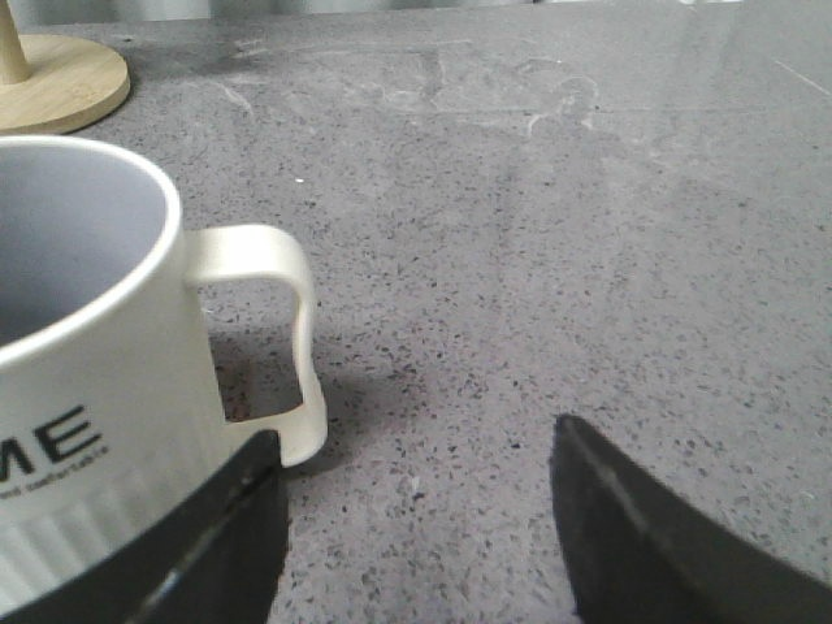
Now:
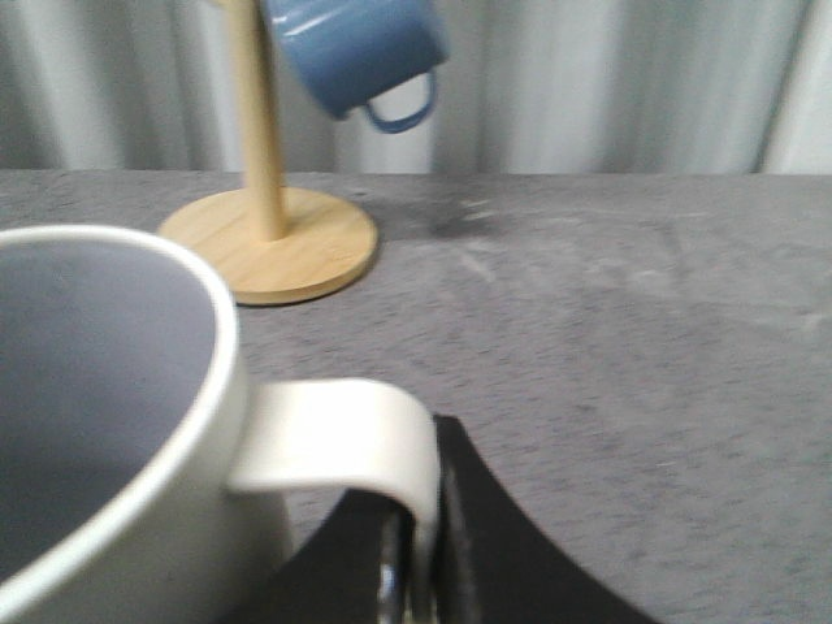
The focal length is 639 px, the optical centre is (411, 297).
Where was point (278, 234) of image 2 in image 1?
[20, 77]
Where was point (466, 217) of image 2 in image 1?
[235, 55]
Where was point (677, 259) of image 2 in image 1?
[432, 79]
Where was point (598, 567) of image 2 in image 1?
[284, 315]
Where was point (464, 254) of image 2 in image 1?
[225, 87]
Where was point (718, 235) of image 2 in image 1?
[475, 57]
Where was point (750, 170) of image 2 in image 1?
[528, 2]
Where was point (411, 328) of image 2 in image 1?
[156, 154]
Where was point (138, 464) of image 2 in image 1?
out of view
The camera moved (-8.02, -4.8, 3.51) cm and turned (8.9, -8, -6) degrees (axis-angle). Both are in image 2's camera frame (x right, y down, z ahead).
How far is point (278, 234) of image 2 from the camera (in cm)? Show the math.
In image 1: (20, 77)
Lens distortion: small
Without the rotation = (20, 77) rotated by (-8.9, 8, 6) degrees = (164, 163)
Parallax in x = 164 - 278 = -114 px
Pixels from centre = 164 - 411 = -247 px
Depth = (focal length · move right - pixels from centre · move ahead) / parallax = (639 · (-8.02) - (-247) · 3.51) / (-114) = (-5124.78 - (-866.97)) / (-114) = -4257.81 / (-114) = 37.3 cm
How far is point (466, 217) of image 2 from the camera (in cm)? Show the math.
In image 1: (235, 55)
Lens distortion: small
Without the rotation = (235, 55) rotated by (-8.9, 8, 6) degrees = (353, 156)
Parallax in x = 353 - 466 = -113 px
Pixels from centre = 353 - 411 = -58 px
Depth = (focal length · move right - pixels from centre · move ahead) / parallax = (639 · (-8.02) - (-58) · 3.51) / (-113) = (-5124.78 - (-203.58)) / (-113) = -4921.2 / (-113) = 43.6 cm
